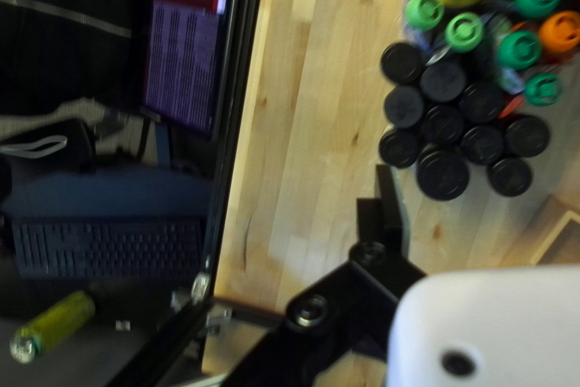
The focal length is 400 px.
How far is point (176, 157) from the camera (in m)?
1.432
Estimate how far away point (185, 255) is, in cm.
84.2
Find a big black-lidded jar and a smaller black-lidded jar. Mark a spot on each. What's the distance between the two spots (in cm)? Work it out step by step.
Big black-lidded jar: at (443, 173), depth ≈ 41.7 cm
Smaller black-lidded jar: at (510, 176), depth ≈ 42.5 cm
Difference across the image ≈ 7.3 cm
Depth difference = 42.5 − 41.7 = 0.8 cm
Total distance = √(difference across the image² + depth difference²) = √(7.3² + 0.8²) = 7.3 cm
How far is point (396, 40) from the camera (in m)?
0.511
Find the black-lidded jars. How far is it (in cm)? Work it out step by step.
Pixel: (444, 125)
Edges: (423, 119), (464, 130)
Span in pixels = √((464 − 423)² + (130 − 119)²) = 42 px
Actual span ≈ 4.4 cm
Distance = focal length × actual span / span in pixels = 400 × 4.4 / 42 = 41.9 cm
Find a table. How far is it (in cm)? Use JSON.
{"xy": [293, 165], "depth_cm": 56.9}
